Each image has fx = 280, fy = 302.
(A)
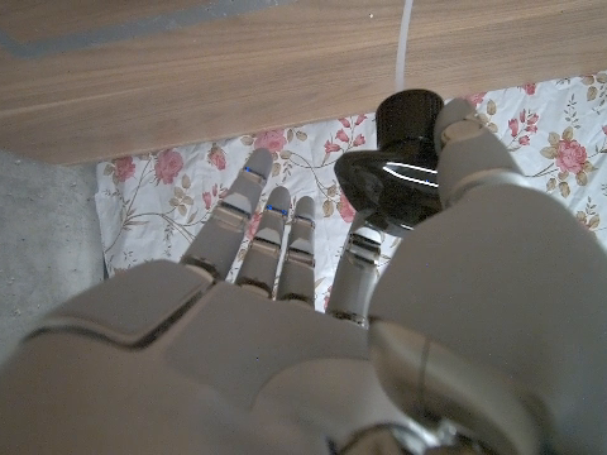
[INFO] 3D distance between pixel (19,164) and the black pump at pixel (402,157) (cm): 66.5
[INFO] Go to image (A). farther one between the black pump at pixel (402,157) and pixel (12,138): pixel (12,138)
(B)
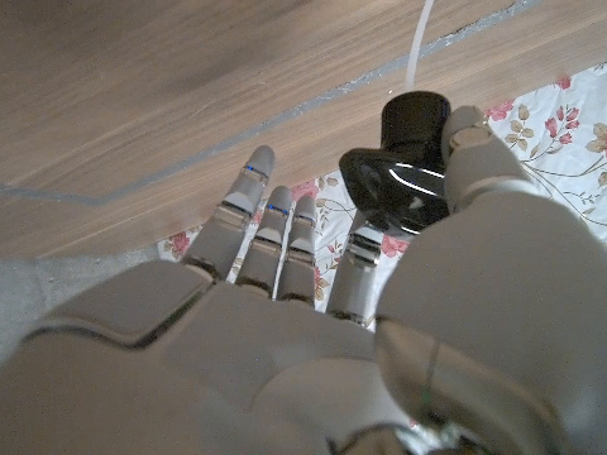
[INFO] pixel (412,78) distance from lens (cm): 28.7
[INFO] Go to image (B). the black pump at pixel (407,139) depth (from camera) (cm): 11.4
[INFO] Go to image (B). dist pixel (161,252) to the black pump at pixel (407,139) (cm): 64.2
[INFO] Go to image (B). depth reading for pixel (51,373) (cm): 5.0
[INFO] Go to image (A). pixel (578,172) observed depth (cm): 47.2
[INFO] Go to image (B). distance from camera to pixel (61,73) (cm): 17.9
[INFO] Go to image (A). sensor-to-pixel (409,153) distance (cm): 11.0
